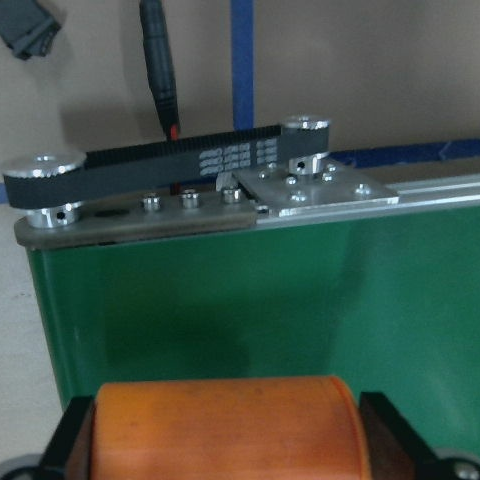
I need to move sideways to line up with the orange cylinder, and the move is 0.010m right.
